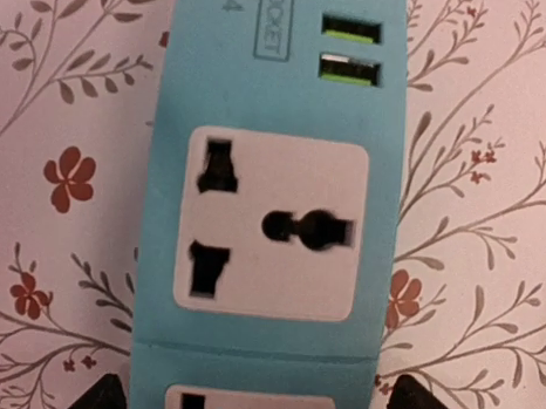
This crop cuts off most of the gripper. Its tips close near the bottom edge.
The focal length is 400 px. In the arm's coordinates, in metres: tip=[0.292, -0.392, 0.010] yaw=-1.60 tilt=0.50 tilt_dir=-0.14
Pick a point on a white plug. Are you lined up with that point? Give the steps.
White plug: pixel (268, 244)
Going straight down, the gripper lands at: (258, 401)
Gap right in the image ≈ 0.001 m
Gap up in the image ≈ 0.042 m
Image right, in the arm's axes = (cos(yaw), sin(yaw)) = (cos(-1.60), sin(-1.60)) = (-0.029, -1.000)
Image up, in the arm's axes = (-sin(yaw), cos(yaw)) = (1.000, -0.029)
Move = gap right × image right + gap up × image up = 0.001 × (-0.029, -1.000) + 0.042 × (1.000, -0.029) = (0.042, -0.002) m
New position = tip + move = (0.292, -0.392) + (0.042, -0.002) = (0.334, -0.394) m
Length of the move = √(0.042² + (-0.002)²) = 0.042 m
Lined up (within 0.02 m)? 0.042 ≥ 0.02, so no
